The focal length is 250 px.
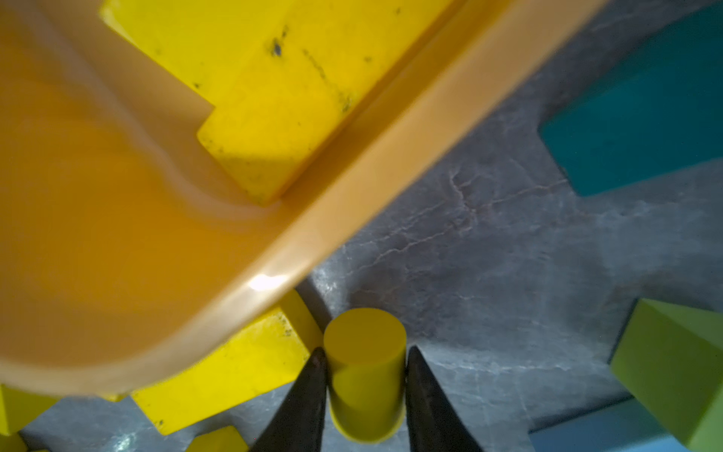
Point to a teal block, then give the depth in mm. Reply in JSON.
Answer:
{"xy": [645, 117], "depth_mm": 68}

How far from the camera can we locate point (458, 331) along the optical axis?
4.17 inches

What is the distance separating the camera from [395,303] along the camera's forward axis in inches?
4.18

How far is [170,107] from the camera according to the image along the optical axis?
9.3 cm

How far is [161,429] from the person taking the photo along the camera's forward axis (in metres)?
0.118

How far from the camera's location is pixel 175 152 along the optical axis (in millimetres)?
96

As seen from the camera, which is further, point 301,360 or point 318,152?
point 301,360

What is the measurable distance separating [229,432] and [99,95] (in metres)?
0.153

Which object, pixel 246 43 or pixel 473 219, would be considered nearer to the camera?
pixel 246 43

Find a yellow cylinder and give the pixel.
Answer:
(365, 391)

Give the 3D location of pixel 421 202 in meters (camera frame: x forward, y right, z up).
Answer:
(0.095, 0.022, 0.006)

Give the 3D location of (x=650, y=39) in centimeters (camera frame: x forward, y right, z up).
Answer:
(7.4, 8.5, 4.9)

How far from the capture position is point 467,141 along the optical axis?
0.089 metres

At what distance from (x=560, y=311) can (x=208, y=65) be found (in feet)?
0.477

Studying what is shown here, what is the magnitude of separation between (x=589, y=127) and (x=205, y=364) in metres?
0.160

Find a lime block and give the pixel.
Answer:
[673, 372]

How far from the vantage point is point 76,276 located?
0.058 meters

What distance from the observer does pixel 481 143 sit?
0.290 ft

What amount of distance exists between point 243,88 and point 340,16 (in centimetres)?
3.3
